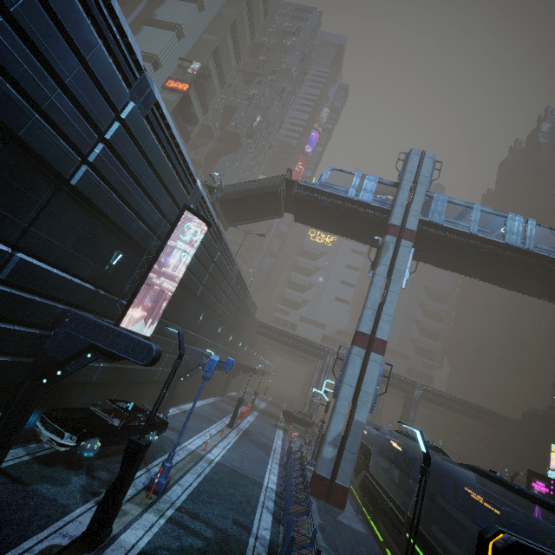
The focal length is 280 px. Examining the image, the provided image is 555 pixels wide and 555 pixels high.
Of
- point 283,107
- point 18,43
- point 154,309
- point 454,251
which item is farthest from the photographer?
point 283,107

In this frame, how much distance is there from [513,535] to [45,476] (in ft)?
39.6

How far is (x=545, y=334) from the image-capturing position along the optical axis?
58.0m

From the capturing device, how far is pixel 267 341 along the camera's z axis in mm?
60094

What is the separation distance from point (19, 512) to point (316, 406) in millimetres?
39282

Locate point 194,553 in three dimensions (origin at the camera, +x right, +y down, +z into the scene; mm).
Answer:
(-2450, 8172, 8211)

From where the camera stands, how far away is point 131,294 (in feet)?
42.4

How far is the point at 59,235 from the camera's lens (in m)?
8.66

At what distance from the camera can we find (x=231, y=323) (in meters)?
30.2

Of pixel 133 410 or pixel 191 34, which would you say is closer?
pixel 133 410

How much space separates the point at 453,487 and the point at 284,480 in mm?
8961

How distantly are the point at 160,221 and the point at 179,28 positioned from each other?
37720mm

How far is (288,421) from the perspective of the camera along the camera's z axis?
32.2 meters

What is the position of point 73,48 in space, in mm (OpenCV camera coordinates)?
(-5301, -5931, 7203)

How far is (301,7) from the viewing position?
224ft

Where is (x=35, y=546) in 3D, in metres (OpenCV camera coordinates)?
(-5.62, 6.27, 6.46)

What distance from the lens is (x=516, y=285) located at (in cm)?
2475

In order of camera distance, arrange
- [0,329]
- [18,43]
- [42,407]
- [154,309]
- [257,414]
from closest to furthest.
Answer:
[18,43] < [0,329] < [42,407] < [154,309] < [257,414]

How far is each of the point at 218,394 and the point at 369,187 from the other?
3125cm

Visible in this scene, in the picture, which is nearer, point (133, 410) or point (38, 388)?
point (38, 388)

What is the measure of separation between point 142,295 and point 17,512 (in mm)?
8392

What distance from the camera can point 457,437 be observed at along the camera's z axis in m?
49.7

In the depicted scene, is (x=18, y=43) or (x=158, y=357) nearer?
(x=18, y=43)
